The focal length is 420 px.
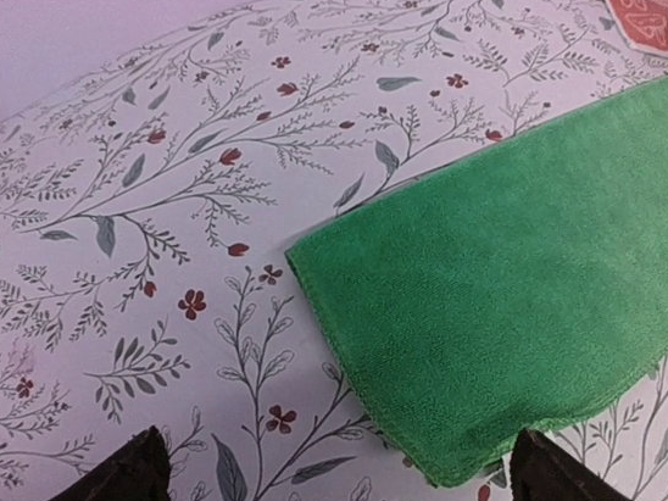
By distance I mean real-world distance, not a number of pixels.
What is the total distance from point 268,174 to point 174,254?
7.5 centimetres

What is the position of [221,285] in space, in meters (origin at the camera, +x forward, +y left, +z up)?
(0.218, 0.061, -0.019)

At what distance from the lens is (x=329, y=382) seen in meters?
0.185

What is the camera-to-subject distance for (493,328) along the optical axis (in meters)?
0.180

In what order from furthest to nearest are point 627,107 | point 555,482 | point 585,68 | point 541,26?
point 541,26
point 585,68
point 627,107
point 555,482

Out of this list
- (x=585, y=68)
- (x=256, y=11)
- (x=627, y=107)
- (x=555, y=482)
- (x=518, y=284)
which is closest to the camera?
(x=555, y=482)

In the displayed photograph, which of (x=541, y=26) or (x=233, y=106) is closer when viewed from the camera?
(x=233, y=106)

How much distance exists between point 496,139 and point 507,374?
5.96 inches

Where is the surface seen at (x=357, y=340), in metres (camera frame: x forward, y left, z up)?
(0.186, -0.011, -0.041)

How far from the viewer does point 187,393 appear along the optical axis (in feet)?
0.621

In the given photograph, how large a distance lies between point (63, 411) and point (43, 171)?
215 millimetres

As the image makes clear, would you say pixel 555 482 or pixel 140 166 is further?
pixel 140 166

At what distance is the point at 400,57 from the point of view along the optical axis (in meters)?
0.302

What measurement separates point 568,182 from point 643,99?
0.126 m

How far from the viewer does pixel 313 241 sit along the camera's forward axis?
0.205m

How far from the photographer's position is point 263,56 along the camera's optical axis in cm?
32.5

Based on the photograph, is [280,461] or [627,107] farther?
[627,107]

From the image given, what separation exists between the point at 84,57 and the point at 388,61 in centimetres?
32.1

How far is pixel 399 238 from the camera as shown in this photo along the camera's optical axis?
21.1cm

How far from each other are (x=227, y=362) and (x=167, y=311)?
4.8cm

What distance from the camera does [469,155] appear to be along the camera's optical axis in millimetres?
242

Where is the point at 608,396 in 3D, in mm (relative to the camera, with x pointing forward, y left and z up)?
(154, -126, -67)

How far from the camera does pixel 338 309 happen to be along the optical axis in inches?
7.67
